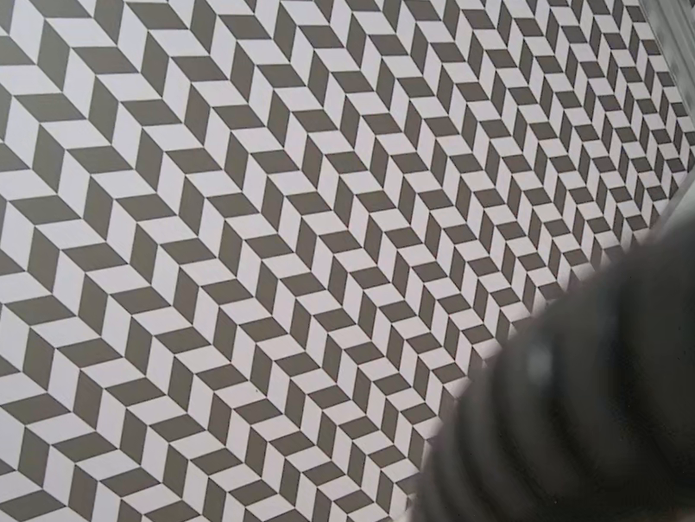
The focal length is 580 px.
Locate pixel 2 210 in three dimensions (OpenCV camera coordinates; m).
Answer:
(-0.219, -0.026, 0.395)

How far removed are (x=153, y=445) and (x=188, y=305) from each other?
101 mm

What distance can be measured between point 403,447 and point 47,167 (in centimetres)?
34.9

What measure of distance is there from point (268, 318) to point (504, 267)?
0.25 meters

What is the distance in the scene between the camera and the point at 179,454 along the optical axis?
43.0 centimetres

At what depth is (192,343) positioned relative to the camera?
0.44 m

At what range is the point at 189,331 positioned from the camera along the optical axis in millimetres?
442

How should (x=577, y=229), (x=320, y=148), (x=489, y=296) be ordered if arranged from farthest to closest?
(x=577, y=229)
(x=489, y=296)
(x=320, y=148)

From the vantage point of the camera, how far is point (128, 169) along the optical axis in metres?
0.43

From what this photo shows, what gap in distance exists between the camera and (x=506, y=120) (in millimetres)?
595

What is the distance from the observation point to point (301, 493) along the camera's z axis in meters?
0.47

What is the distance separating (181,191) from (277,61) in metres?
0.13

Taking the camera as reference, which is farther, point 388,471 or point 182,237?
point 388,471

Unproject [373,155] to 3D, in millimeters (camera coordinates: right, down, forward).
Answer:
(26, -81, 525)

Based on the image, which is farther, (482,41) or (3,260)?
(482,41)

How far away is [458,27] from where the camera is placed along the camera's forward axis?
0.57m

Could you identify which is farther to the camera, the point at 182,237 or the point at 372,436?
the point at 372,436

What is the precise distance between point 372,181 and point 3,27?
0.905ft

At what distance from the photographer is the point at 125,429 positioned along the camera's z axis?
41.5cm

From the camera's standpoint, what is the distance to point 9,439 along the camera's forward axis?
383 millimetres

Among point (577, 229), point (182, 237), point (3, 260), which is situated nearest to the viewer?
point (3, 260)

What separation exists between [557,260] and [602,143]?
0.14m

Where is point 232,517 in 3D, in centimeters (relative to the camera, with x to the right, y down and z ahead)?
(-9.1, 19.4, 44.4)
